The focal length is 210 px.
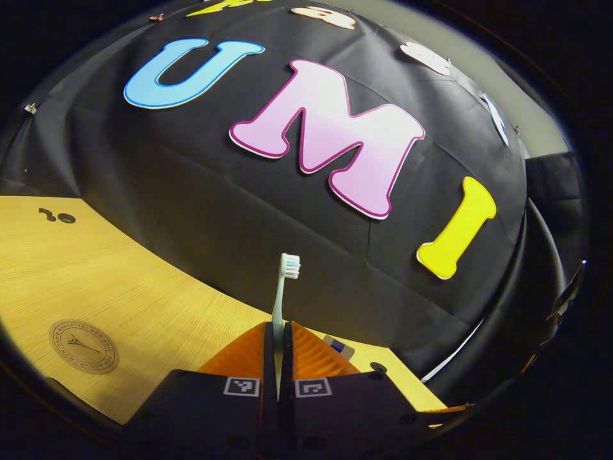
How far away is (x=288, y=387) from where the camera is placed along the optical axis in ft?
0.199

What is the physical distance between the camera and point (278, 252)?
0.400 m

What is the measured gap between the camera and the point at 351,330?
46.0 cm

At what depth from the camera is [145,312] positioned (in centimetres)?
21.4

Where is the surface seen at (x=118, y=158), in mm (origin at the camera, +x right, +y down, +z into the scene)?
(-435, -204, 300)

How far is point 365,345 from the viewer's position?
18.51 inches

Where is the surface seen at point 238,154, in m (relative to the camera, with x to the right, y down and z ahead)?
(-0.122, -0.161, 0.340)

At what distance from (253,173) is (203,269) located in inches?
10.21

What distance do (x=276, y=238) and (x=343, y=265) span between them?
0.495 ft

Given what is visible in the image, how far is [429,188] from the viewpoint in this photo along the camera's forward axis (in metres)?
0.405

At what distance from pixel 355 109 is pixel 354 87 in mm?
77

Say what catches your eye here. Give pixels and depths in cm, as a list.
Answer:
- toothbrush [278, 312]: 13.8 cm

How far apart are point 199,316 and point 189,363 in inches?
4.88

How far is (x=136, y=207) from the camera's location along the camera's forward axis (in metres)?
0.348

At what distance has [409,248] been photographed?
0.426 meters

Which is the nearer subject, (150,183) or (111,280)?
(111,280)

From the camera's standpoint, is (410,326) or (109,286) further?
(410,326)

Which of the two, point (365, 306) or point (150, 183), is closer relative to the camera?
point (150, 183)
